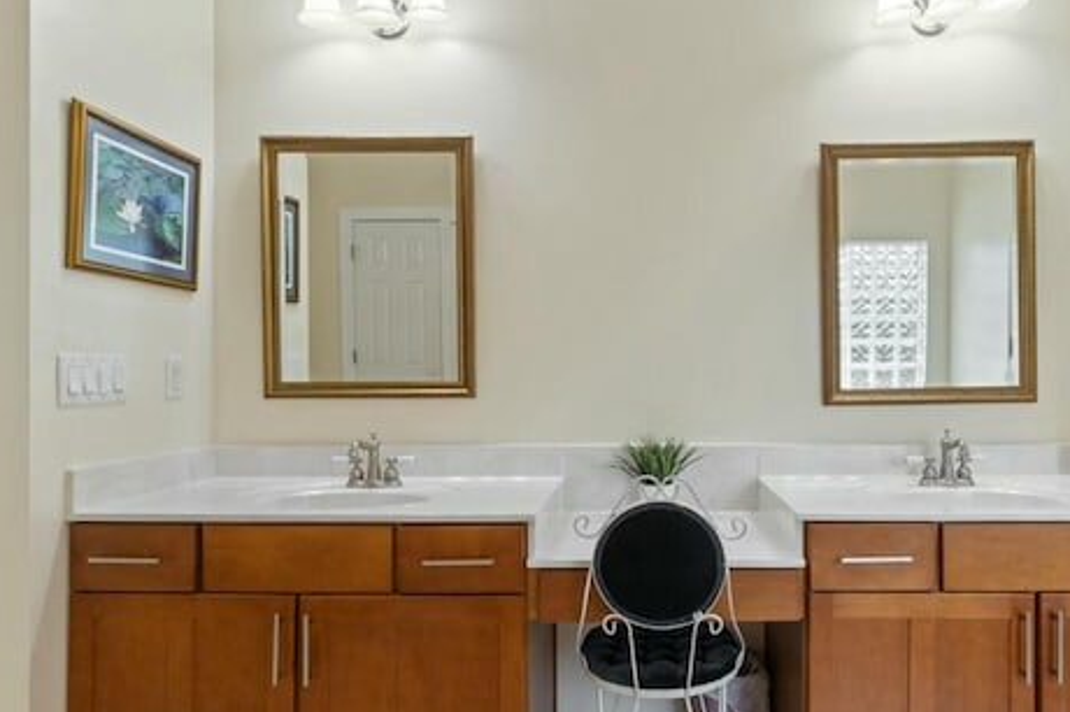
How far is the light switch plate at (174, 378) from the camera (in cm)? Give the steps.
Endpoints: (174, 356), (174, 401)
True size ≈ 13.7 cm
Apparent size = 401 − 356 = 45 px
Focal length ≈ 770 px
Distance from the camera = focal length × true size / apparent size = 770 × 13.7 / 45 = 234.4 cm
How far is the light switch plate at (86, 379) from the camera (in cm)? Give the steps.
Endpoints: (56, 379), (125, 379)
True size ≈ 17.5 cm
Apparent size = 125 − 56 = 69 px
Distance from the camera = focal length × true size / apparent size = 770 × 17.5 / 69 = 195.3 cm
